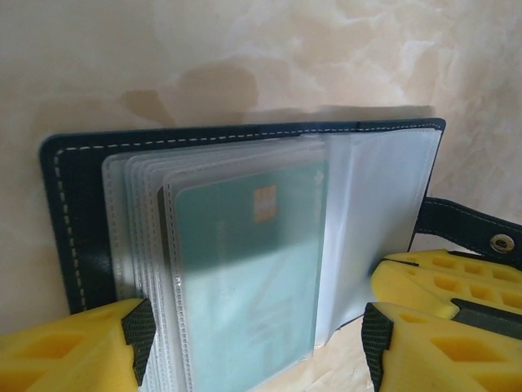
the card holder at 72,221 gripper-relative location ... left: 5 centimeters, up: 3 centimeters, back: 0 centimeters
jaw alignment to the teal credit card at 245,262 ... left: 0 centimeters, up: 1 centimeter
